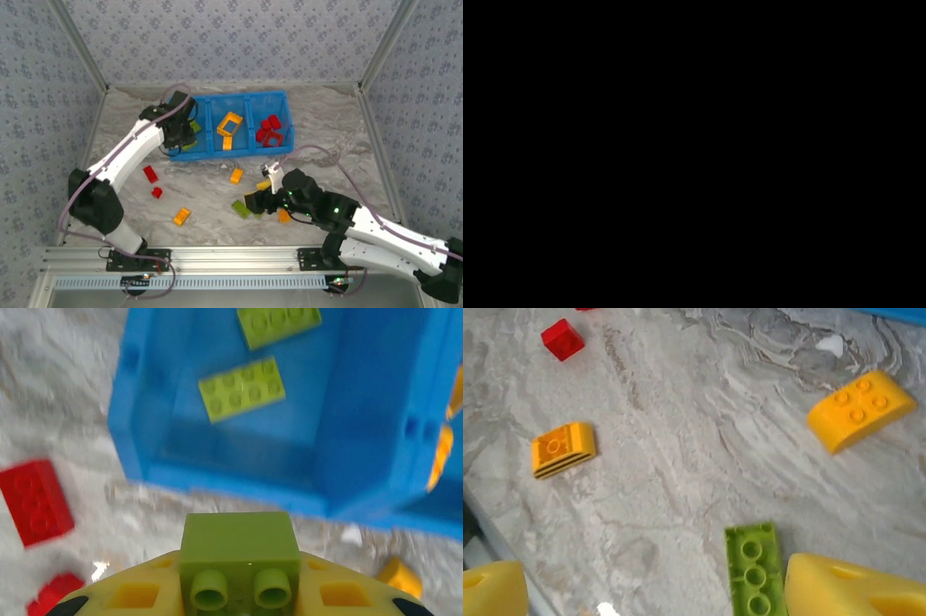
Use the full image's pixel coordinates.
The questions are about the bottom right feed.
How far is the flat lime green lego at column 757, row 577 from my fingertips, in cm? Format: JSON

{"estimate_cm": 17.8}

